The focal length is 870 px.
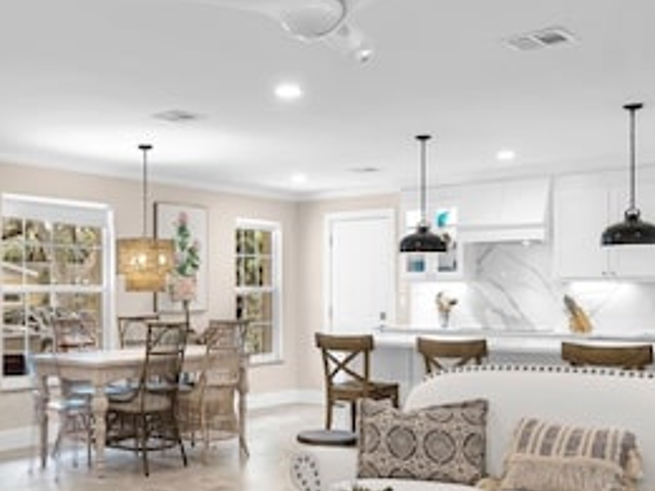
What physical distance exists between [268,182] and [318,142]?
2314mm

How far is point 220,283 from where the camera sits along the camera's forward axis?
29.1ft

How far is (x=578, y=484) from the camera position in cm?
321

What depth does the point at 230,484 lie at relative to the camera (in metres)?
5.59

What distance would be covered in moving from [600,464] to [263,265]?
6631mm

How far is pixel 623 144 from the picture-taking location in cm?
717

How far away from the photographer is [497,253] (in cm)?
872

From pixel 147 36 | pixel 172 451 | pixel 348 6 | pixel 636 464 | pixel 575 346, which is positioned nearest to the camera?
pixel 348 6

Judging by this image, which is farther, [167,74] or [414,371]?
[414,371]

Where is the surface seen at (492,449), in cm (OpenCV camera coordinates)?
(68, 86, 366)

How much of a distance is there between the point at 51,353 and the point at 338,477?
3.59 m

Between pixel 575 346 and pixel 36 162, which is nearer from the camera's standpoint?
pixel 575 346

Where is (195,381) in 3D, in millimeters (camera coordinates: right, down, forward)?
(-1035, 1060, 6600)

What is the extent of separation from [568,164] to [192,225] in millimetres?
3518

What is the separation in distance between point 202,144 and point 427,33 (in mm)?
2927

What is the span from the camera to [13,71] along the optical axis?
14.8 ft

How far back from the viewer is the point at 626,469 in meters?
3.28

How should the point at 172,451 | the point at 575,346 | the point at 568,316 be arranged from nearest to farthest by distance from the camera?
the point at 575,346
the point at 172,451
the point at 568,316

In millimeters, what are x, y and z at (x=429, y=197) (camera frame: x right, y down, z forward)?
(985, -456, 8869)

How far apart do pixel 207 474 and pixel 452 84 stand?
9.92 feet

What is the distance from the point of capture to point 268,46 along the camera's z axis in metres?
4.17

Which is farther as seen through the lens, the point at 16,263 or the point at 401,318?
the point at 401,318

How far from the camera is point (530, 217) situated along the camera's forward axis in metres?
8.17
